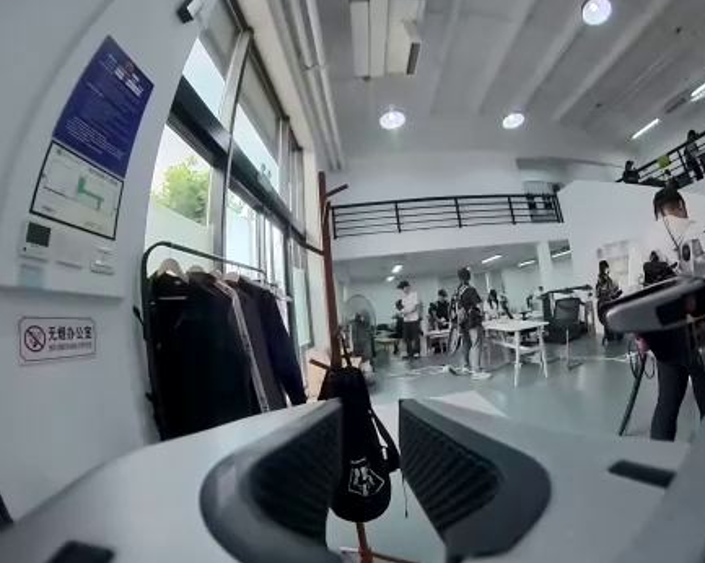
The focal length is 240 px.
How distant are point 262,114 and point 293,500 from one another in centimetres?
405.2

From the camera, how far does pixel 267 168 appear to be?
102.09 inches

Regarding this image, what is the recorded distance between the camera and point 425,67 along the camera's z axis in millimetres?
3596

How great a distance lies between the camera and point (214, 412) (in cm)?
73.4

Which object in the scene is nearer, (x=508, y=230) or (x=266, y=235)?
(x=266, y=235)

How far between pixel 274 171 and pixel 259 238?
1.47 meters

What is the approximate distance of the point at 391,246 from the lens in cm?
532.5

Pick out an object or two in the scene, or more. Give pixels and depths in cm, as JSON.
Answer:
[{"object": "backpack", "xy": [359, 475], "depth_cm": 58.6}]

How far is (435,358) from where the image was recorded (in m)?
4.46

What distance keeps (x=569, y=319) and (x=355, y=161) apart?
533.0cm

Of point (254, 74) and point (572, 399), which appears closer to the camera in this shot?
point (572, 399)

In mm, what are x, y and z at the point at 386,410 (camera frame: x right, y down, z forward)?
(379, 1484, 2589)

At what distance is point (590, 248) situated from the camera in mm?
4068

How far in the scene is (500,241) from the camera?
5.08 m

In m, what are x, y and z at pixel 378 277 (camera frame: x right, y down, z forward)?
(0.633, -0.101, 5.934)

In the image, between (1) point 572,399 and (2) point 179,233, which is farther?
(1) point 572,399

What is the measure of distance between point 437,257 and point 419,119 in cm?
333.3

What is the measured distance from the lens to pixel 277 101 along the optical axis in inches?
133.39
